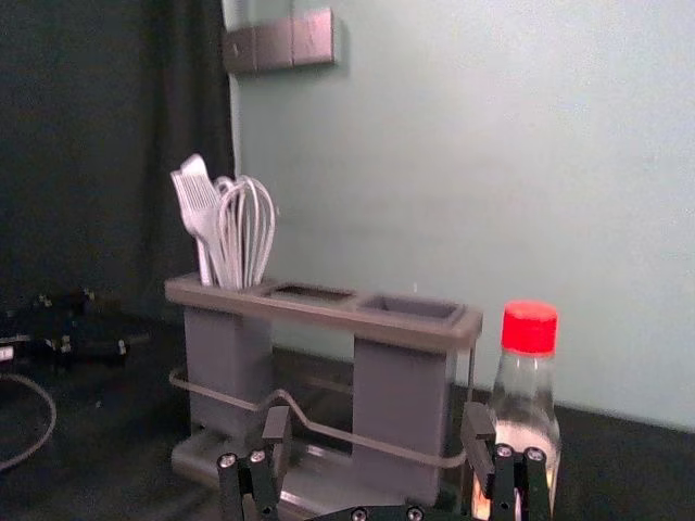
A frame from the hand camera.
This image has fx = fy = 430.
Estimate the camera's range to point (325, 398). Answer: about 49.2 centimetres
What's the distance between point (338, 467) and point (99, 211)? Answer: about 70.6 centimetres
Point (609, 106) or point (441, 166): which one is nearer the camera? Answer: point (609, 106)
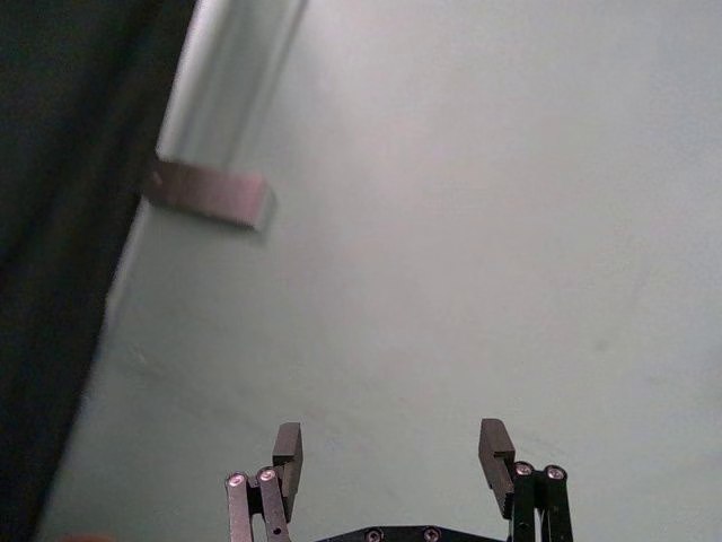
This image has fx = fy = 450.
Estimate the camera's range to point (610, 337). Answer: about 63.4 centimetres
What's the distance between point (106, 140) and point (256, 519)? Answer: about 71.7 centimetres
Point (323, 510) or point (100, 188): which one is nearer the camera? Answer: point (323, 510)
